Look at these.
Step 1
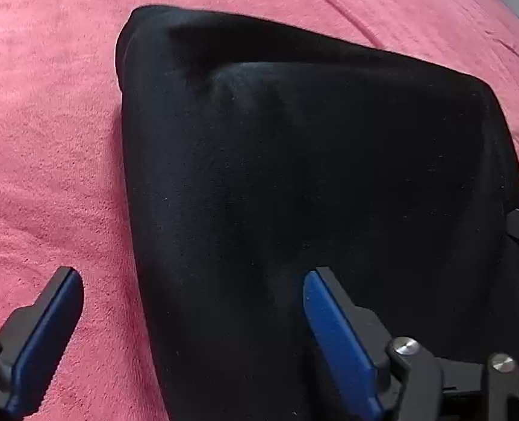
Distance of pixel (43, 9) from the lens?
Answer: Estimated at 22.6 centimetres.
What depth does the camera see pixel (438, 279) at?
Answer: Maybe 18.1 centimetres.
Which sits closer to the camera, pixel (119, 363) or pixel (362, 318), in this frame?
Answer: The nearer one is pixel (362, 318).
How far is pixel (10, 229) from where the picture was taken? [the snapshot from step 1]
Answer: I'd estimate 15.1 centimetres.
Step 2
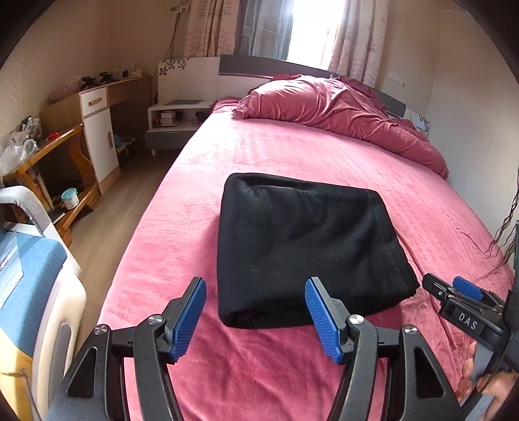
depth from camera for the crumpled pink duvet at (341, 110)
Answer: It's roughly 90.8 centimetres from the lens.
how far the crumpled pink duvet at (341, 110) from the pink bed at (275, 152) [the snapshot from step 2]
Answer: About 65.8 centimetres apart.
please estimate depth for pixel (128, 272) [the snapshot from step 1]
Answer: Approximately 16.5 centimetres.
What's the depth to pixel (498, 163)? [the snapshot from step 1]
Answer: 23.1 centimetres from the camera.
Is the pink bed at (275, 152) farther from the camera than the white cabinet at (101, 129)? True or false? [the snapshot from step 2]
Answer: false
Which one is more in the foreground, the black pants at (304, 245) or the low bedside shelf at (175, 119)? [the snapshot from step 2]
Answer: Closer: the black pants
